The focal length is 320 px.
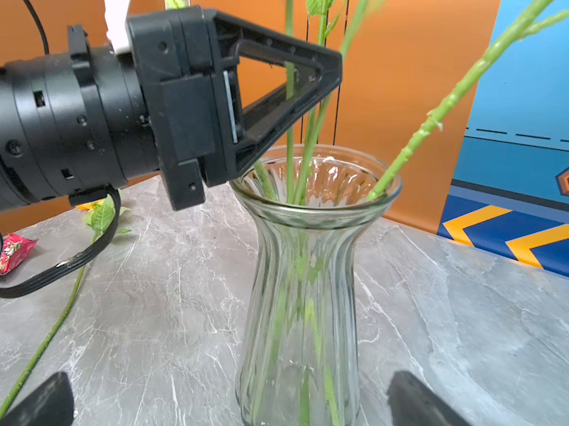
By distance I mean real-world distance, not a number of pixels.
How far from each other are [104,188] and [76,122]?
3.0cm

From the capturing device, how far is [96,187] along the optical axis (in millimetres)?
126

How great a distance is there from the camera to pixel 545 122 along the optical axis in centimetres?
47.5

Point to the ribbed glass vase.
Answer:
(303, 323)

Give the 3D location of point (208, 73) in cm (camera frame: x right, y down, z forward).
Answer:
(-3.0, -5.0, 11.8)

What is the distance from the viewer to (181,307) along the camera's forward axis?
388mm

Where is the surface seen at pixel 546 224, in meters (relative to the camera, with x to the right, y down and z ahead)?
(0.356, 0.014, 0.517)

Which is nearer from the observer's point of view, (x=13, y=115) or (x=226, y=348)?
(x=13, y=115)

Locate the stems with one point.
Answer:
(476, 72)

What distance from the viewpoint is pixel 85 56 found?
0.363 feet

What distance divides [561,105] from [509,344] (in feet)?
0.941

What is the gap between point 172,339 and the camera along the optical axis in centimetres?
34.7

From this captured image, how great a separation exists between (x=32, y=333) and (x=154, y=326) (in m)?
0.143

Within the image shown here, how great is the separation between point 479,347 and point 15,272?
0.601m

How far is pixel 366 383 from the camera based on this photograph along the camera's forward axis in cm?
32.8

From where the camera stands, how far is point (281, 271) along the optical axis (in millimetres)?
199

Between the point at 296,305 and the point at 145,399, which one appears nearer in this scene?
the point at 296,305

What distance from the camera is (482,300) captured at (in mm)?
442

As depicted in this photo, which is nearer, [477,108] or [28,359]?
[28,359]
